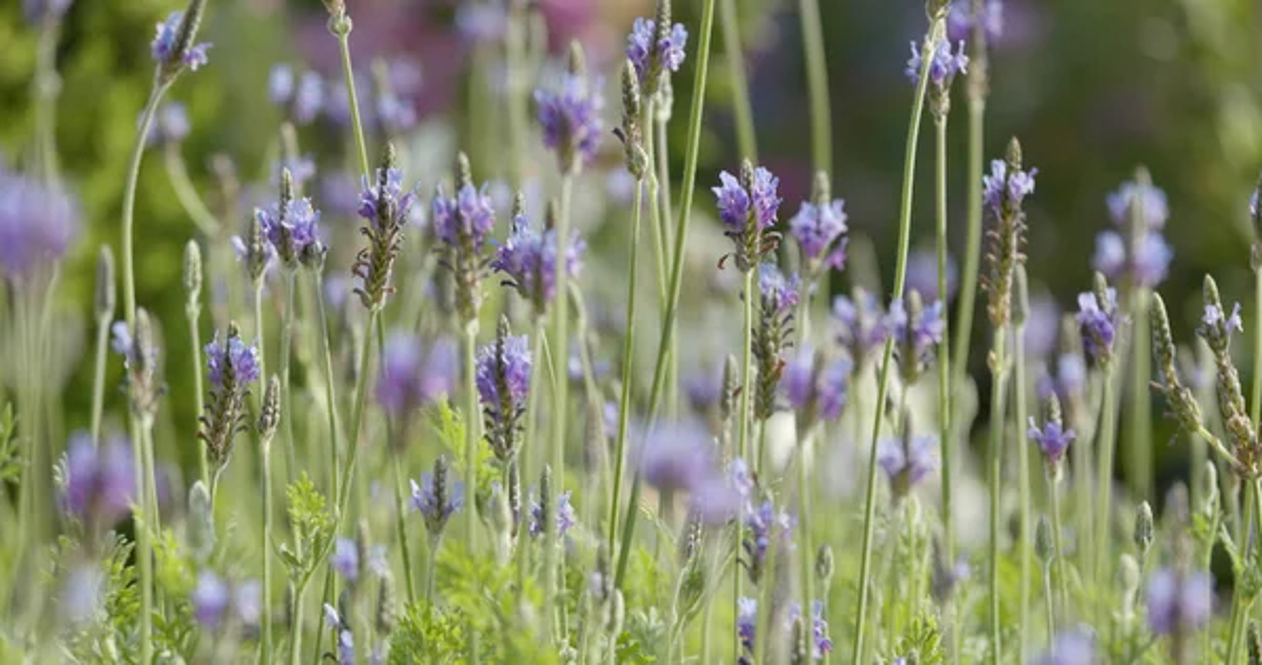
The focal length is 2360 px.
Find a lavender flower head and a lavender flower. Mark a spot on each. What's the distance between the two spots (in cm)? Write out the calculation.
Lavender flower head: pixel (571, 118), depth ≈ 72.9 cm
Lavender flower: pixel (503, 390), depth ≈ 75.3 cm
Offset in the image plane ≈ 8.7 cm
Depth offset = 75.3 − 72.9 = 2.4 cm
Distance = √(offset in the image plane² + depth offset²) = √(8.7² + 2.4²) = 9.0 cm
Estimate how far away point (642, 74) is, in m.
0.79
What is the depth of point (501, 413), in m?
0.76
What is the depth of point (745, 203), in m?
0.77
